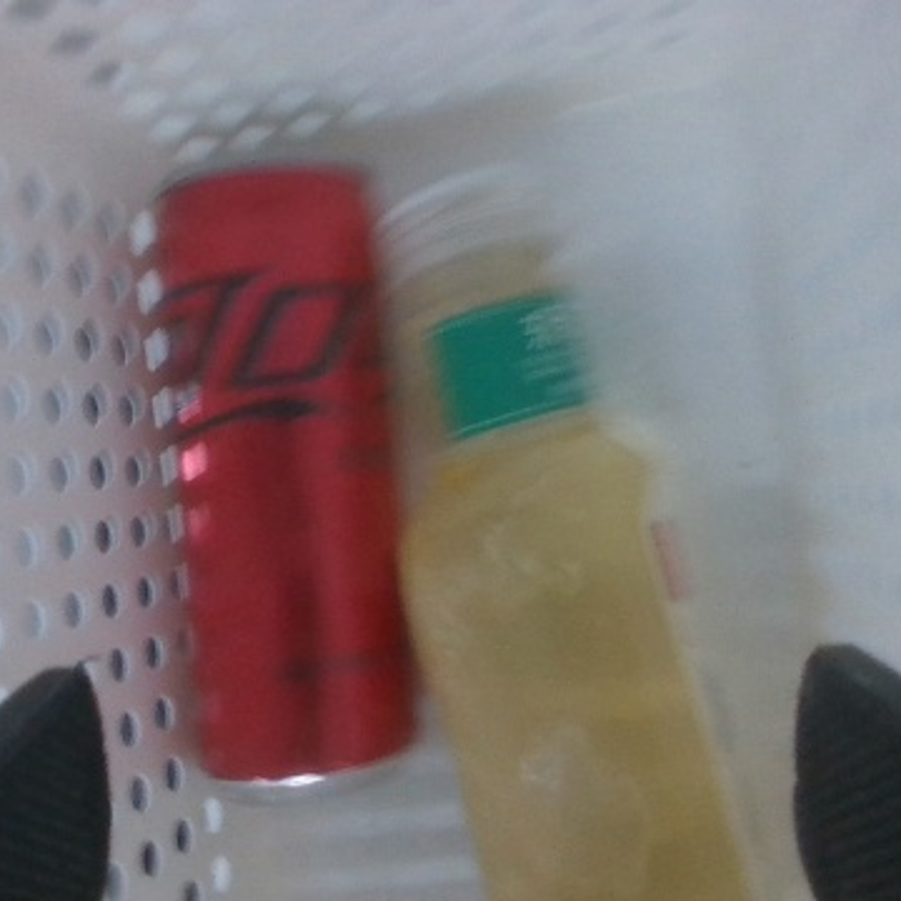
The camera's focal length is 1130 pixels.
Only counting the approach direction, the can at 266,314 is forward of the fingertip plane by 0.16 m.
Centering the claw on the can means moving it 0.04 m to the left and 0.01 m up.
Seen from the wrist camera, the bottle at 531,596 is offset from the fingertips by 0.02 m to the right.
